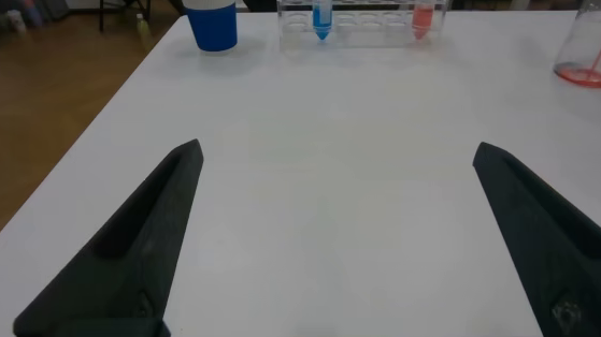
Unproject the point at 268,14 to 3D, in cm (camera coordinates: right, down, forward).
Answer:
(-5.7, -27.6, 61.8)

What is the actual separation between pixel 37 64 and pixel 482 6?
10.684 feet

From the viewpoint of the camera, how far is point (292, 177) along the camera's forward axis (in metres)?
0.318

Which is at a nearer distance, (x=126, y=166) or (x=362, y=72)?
(x=126, y=166)

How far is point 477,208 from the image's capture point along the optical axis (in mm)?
284

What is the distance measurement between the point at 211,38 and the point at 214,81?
0.080 metres

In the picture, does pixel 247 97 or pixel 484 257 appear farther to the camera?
pixel 247 97

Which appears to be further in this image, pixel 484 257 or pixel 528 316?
pixel 484 257

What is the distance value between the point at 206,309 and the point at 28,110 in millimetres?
2067

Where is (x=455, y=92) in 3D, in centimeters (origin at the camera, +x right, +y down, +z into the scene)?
(18.9, -9.3, 41.6)

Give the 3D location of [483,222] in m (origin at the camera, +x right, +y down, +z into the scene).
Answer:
(0.147, 0.043, 0.273)

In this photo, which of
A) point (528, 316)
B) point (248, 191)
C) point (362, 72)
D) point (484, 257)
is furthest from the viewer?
point (362, 72)

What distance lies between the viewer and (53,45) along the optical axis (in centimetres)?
234.5

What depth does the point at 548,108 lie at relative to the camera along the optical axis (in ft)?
1.265

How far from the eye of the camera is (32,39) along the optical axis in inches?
96.36

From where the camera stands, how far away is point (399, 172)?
319mm

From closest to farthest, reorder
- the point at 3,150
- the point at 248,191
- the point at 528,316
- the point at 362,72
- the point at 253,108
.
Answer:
the point at 528,316 < the point at 248,191 < the point at 253,108 < the point at 362,72 < the point at 3,150

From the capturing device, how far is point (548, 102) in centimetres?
39.7

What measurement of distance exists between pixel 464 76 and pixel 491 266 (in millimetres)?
287

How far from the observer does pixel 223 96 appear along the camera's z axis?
422mm

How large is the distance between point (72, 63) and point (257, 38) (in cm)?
212.3

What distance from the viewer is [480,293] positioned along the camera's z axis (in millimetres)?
231

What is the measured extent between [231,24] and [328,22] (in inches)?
5.40
